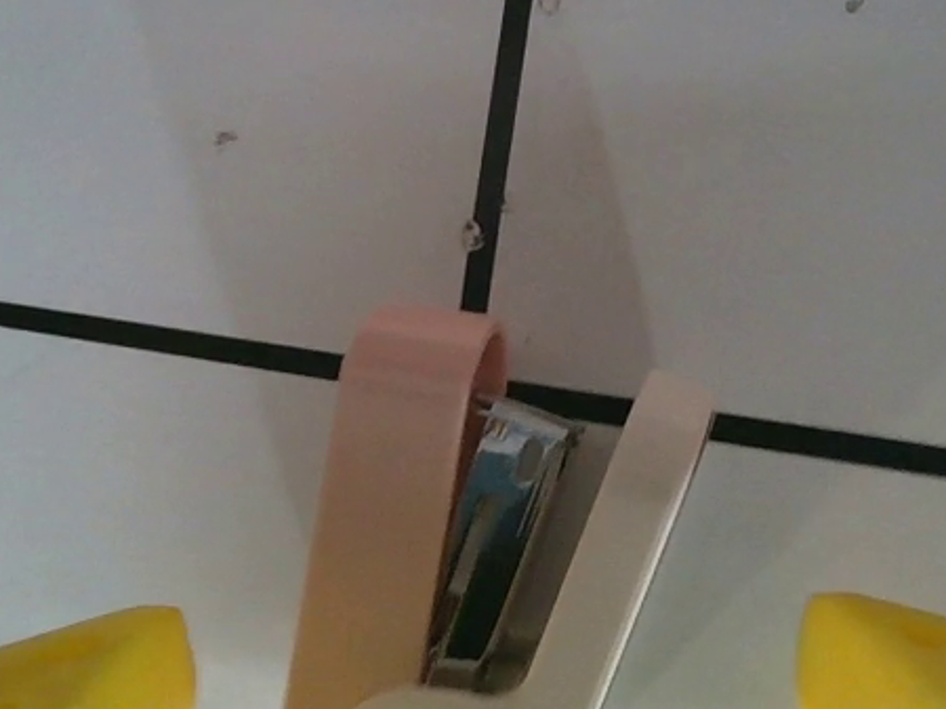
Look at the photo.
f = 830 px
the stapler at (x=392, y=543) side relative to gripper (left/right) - Left
